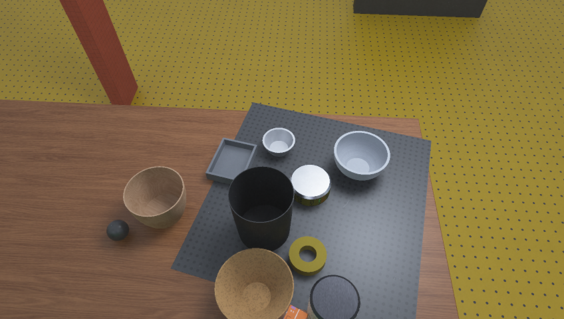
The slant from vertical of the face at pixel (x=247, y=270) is 33 deg.
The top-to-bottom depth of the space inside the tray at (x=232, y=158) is 18 mm.
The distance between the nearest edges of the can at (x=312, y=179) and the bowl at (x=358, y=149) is 24 mm.
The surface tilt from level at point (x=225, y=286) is 57 deg.
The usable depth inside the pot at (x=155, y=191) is 75 mm.
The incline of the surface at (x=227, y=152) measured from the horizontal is 0 deg.
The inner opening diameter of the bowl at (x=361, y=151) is 105 mm.
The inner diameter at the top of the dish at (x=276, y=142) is 64 mm.
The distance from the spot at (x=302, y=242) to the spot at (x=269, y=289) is 104 mm.
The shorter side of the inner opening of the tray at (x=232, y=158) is 71 mm.
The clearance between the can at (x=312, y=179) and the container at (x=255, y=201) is 34 mm.
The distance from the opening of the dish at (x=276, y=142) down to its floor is 28 mm.
